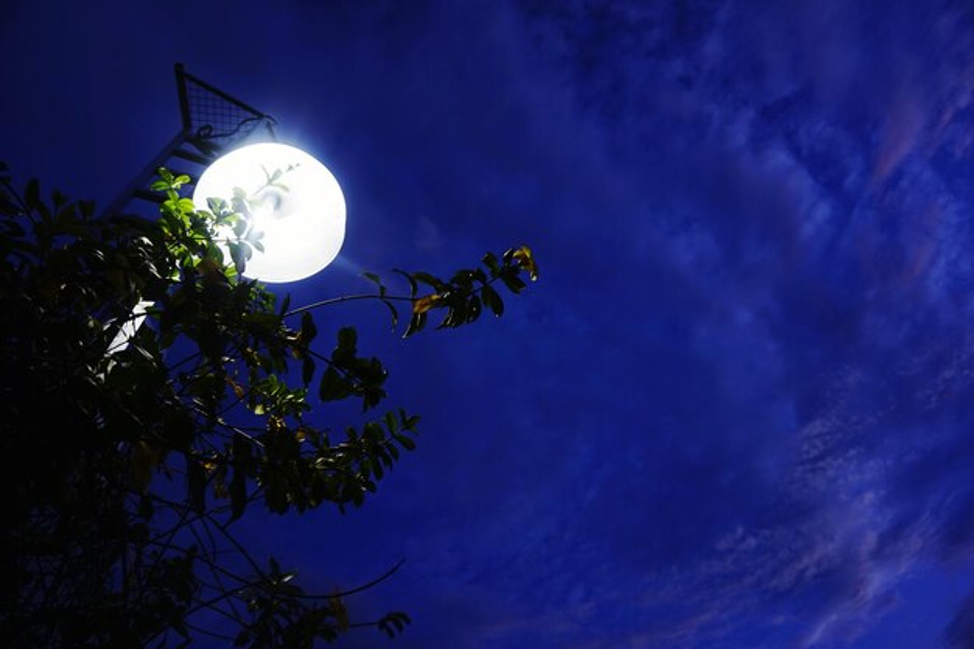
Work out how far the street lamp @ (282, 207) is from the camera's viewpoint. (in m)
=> about 1.434 metres
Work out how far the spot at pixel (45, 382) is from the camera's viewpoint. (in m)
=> about 0.962 metres
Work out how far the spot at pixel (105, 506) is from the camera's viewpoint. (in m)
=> about 1.147 metres
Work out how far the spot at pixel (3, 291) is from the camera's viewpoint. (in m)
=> about 0.958 metres
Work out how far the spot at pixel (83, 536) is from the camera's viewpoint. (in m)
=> about 1.127 metres
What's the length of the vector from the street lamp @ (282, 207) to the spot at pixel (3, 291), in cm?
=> about 61.9 centimetres
